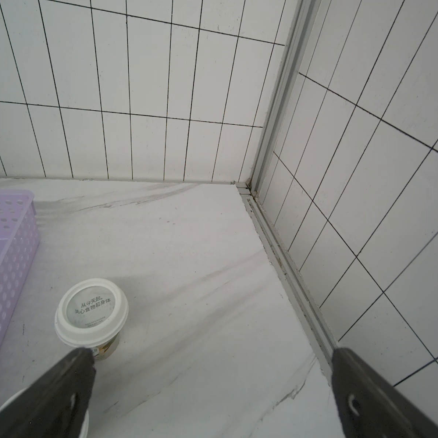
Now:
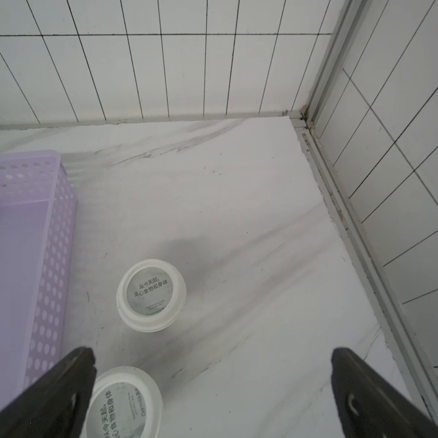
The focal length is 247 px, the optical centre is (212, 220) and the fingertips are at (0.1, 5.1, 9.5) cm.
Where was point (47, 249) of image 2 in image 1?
out of view
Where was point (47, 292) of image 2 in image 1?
out of view
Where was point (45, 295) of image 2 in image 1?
out of view
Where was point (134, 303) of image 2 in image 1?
[73, 320]
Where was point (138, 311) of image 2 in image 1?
[76, 326]
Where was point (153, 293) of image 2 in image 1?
[94, 311]
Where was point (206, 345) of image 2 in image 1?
[145, 376]
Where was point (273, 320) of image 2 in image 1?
[216, 350]
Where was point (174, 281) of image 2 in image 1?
[116, 299]
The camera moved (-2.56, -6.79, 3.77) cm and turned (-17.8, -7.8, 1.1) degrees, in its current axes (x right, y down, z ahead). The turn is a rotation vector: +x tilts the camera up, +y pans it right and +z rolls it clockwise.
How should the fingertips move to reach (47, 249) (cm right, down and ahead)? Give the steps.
Match in image 1: out of view, so can't triangulate
Depth ≈ 28.0 cm
Right of the camera ≈ -18.7 cm
Down from the camera ≈ 3.1 cm
Offset = (right, down, depth) - fingertips = (-18.7, 3.1, 28.0) - (0.1, 5.1, 9.5) = (-18.8, -2.0, 18.5) cm
If I closed now, would that point be between the fingertips? no
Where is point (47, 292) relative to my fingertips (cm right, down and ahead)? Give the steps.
Match in image 1: out of view, so can't triangulate
Depth ≈ 27.2 cm
Right of the camera ≈ -18.1 cm
Down from the camera ≈ 7.4 cm
Offset = (right, down, depth) - fingertips = (-18.1, 7.4, 27.2) - (0.1, 5.1, 9.5) = (-18.2, 2.3, 17.7) cm
If I closed now, would that point be between the fingertips? no
